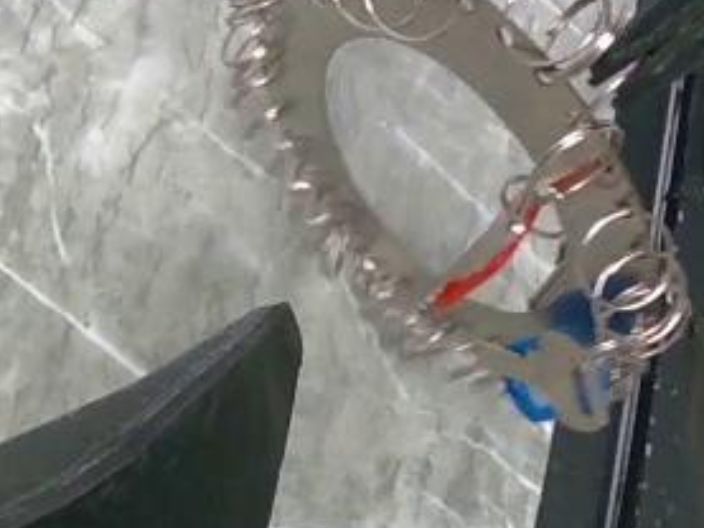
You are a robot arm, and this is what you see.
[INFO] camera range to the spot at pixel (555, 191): 0.206 meters
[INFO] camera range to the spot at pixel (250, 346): 0.132 meters
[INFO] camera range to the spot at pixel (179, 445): 0.108 meters
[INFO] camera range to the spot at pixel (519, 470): 0.337 meters
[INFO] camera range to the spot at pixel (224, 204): 0.336 meters
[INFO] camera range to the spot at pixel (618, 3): 0.420 meters
